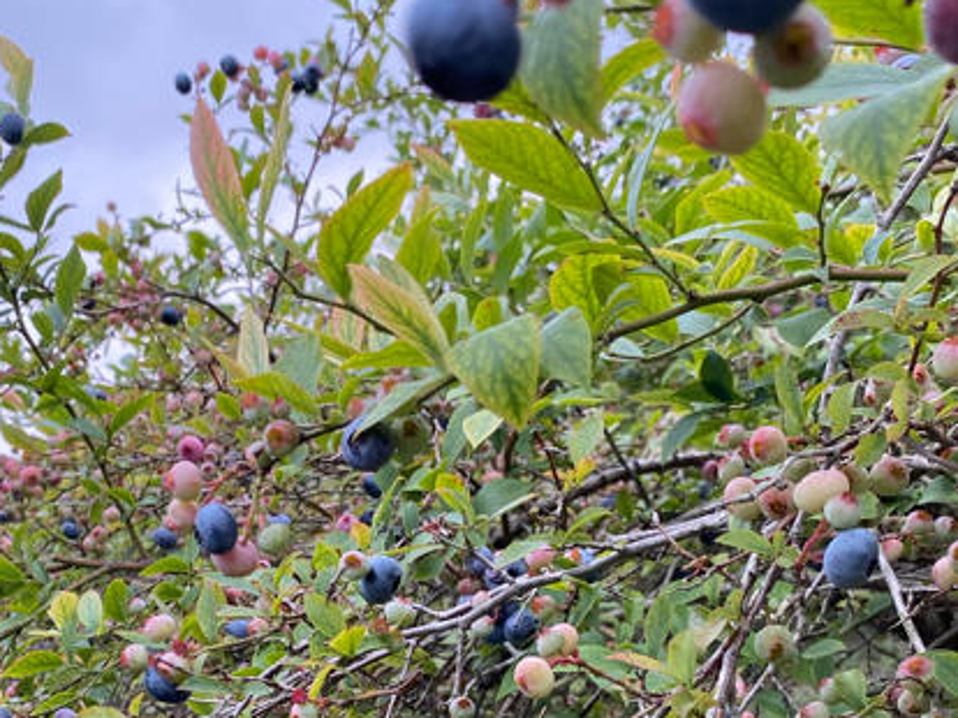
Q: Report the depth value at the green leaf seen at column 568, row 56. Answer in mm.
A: Estimated at 128 mm.
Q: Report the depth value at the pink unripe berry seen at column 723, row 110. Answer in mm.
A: Estimated at 142 mm.
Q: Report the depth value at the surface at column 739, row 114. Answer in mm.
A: Estimated at 142 mm.
